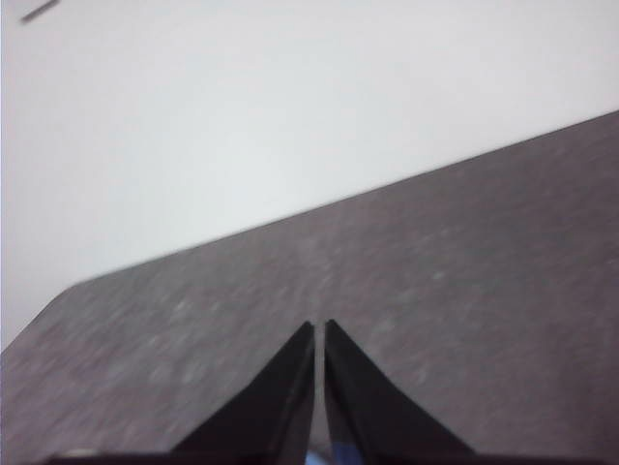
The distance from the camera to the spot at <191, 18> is 0.647 meters.
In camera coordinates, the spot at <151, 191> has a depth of 0.817 meters.
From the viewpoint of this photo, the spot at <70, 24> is 0.675 meters away.
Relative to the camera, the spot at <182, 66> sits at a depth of 0.685 meters.
